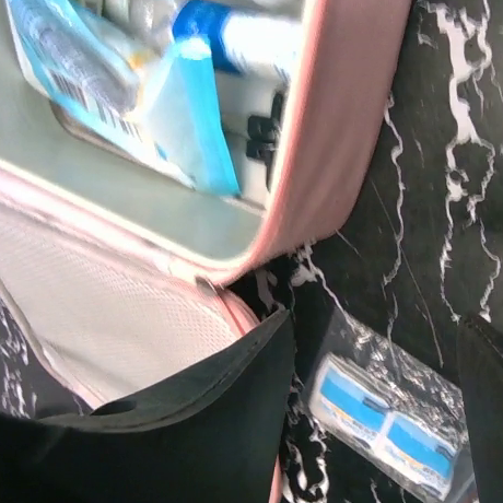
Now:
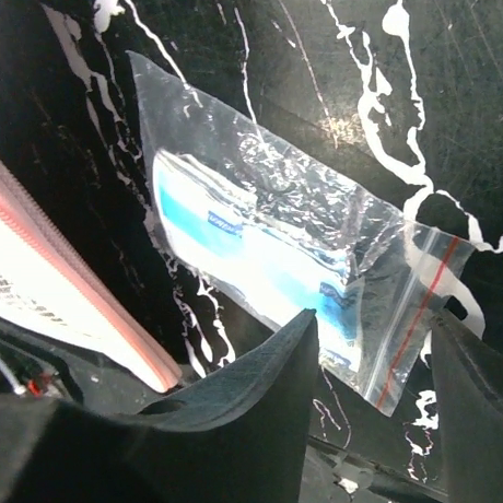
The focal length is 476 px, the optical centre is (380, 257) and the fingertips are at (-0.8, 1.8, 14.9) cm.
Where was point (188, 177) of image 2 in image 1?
[352, 374]
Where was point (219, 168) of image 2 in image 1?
[372, 372]
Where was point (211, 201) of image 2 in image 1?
[368, 391]
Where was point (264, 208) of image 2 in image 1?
[404, 401]
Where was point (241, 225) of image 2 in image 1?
[387, 409]
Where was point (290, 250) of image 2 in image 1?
[420, 427]
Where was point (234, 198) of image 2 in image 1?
[384, 392]
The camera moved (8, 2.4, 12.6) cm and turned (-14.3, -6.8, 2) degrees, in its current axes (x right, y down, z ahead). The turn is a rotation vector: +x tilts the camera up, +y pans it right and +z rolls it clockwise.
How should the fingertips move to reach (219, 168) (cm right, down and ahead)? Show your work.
Same point in image 1: (372, 372)
Lens distortion: small
Corrected for the turn = (372, 372) rotated by (14.3, 6.8, -2) degrees = (430, 250)
Parallax in x = 430 - 219 = 211 px
Pixels from centre = 430 - 380 = 50 px
Depth = (focal length · move right - pixels from centre · move ahead) / parallax = (476 · 8 - 50 · 12.6) / 211 = (3808 - 630) / 211 = 3178 / 211 = 15.1 cm
Right of the camera = (x - centre x) · depth / focal length = (219 - 380) · 15.1 / 476 = -5.1 cm
Down from the camera = (y - centre y) · depth / focal length = (168 - 257) · 15.1 / 476 = -2.8 cm
Offset = (right, down, depth) - fingertips = (-5.1, -2.8, 15.1) - (-0.8, 1.8, 14.9) = (-4.3, -4.6, 0.2) cm
Is that point where the fingertips would close? no
